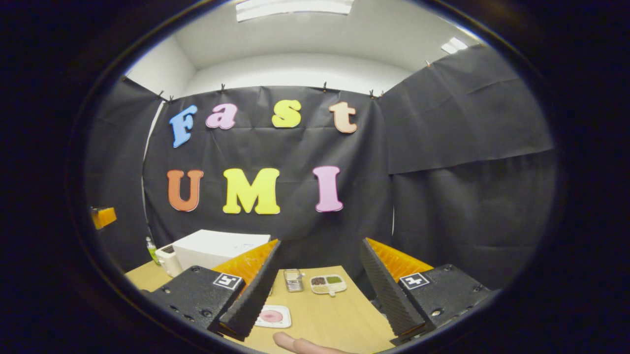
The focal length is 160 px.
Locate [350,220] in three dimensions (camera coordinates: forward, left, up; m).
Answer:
(1.006, -0.228, -0.294)

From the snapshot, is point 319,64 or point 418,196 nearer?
point 418,196

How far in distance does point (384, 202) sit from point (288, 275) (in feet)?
2.749

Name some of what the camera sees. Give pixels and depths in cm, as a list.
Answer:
- divided tray [328,284]: 62.6 cm
- small metal rack [294,279]: 60.2 cm

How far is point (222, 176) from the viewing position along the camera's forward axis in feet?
2.892

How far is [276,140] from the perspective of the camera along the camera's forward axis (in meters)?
0.965

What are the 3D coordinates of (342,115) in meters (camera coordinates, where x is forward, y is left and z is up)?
(1.065, -0.195, 0.543)

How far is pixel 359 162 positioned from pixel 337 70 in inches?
42.35

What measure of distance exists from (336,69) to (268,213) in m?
1.531

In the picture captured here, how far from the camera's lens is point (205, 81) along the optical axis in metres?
0.897

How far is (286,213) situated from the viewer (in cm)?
93.1

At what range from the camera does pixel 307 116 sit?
40.62 inches

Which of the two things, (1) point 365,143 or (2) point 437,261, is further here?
(1) point 365,143

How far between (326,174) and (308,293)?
76.5cm

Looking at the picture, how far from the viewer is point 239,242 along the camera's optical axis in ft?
2.202

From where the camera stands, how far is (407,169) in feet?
3.102

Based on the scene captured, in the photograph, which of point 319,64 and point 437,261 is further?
point 319,64

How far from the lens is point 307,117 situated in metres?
1.032
